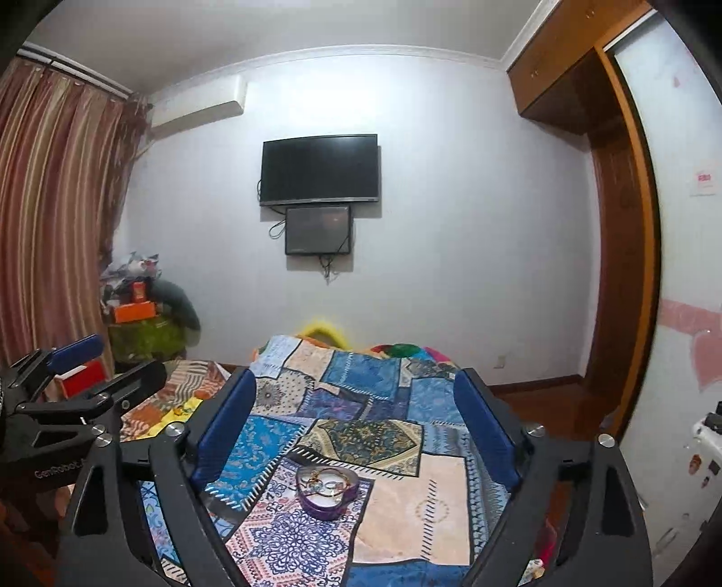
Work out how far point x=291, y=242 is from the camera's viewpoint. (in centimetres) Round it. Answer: around 159 centimetres
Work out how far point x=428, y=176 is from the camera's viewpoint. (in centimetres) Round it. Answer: around 155 centimetres
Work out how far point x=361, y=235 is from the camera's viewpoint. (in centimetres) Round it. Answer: around 164 centimetres
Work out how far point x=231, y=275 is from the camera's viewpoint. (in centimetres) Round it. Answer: around 173 centimetres
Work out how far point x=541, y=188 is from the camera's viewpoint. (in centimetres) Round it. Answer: around 149 centimetres
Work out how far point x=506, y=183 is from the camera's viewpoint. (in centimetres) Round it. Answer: around 152 centimetres
